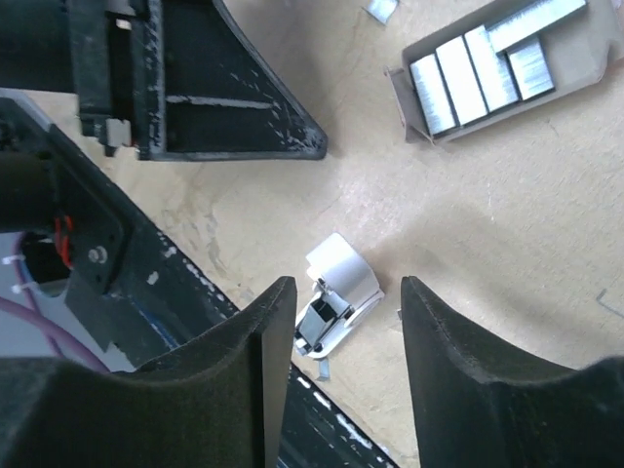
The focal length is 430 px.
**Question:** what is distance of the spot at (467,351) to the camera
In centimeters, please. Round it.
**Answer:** roughly 8 cm

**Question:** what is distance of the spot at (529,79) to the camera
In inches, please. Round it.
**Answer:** roughly 6 in

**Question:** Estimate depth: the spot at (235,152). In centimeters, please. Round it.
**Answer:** roughly 19 cm

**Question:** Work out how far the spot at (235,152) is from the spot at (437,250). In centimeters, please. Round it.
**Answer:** roughly 10 cm

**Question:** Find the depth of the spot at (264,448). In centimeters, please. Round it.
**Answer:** roughly 10 cm

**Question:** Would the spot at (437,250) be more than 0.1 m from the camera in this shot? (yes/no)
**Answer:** yes

